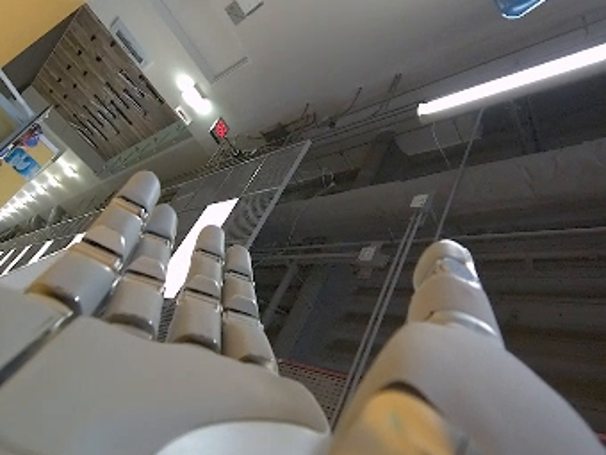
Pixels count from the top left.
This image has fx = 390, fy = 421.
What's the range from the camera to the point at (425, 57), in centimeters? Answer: approximately 489.6 centimeters
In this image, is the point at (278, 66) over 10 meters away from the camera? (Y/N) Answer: N
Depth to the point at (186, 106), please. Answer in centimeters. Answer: approximately 636.4 centimeters
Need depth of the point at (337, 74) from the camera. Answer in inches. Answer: approximately 209.3 inches
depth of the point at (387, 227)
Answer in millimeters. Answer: approximately 3620 millimeters
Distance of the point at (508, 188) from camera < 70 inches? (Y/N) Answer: N
